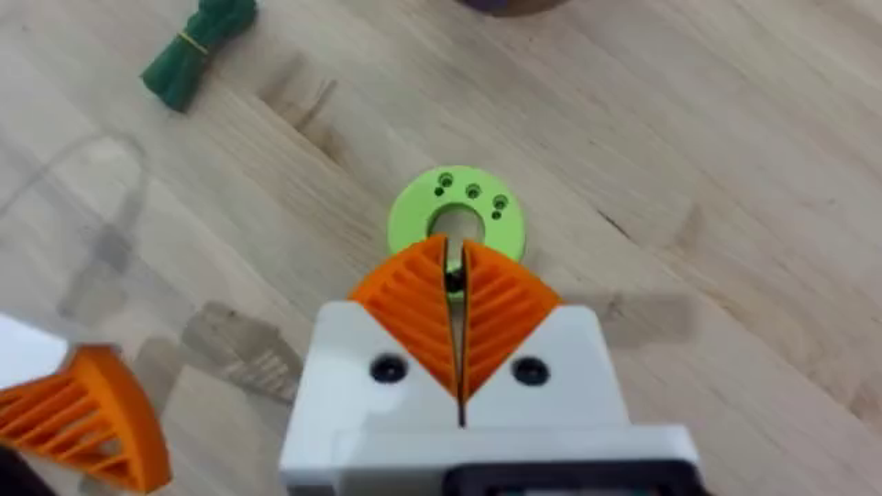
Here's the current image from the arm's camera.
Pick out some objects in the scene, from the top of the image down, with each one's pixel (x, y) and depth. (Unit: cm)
- green twine bundle: [174, 76]; 35.6 cm
- green ring: [412, 215]; 32.8 cm

